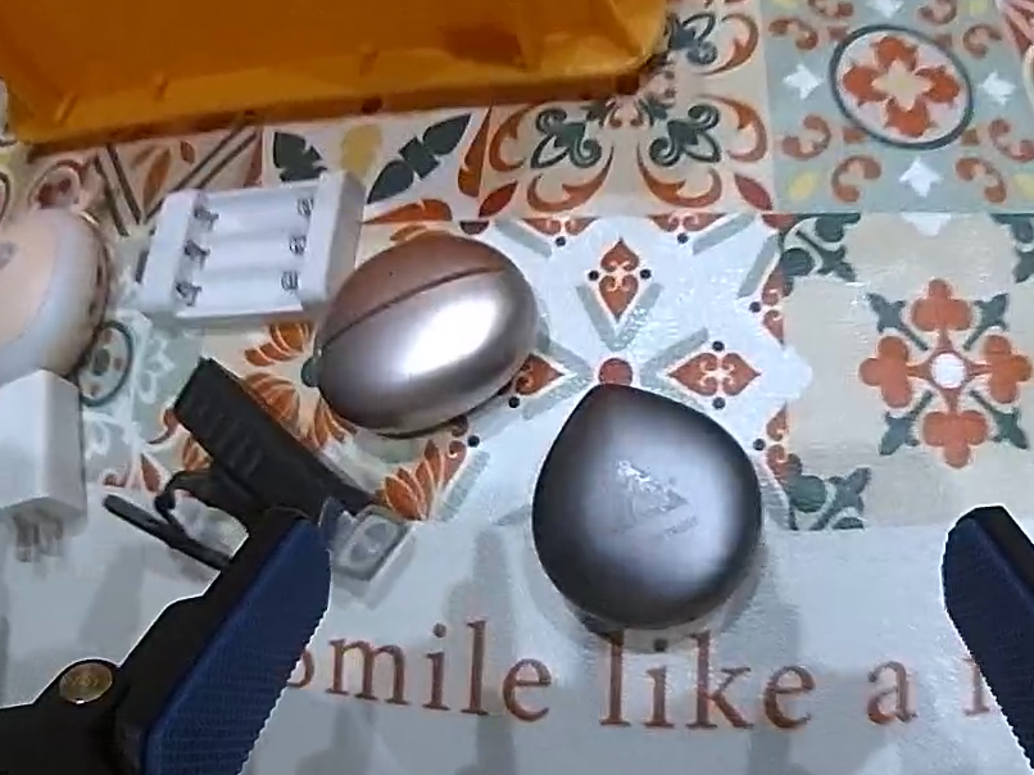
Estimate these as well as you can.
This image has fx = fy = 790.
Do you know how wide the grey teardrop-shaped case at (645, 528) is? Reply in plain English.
Probably around 5.3 centimeters.
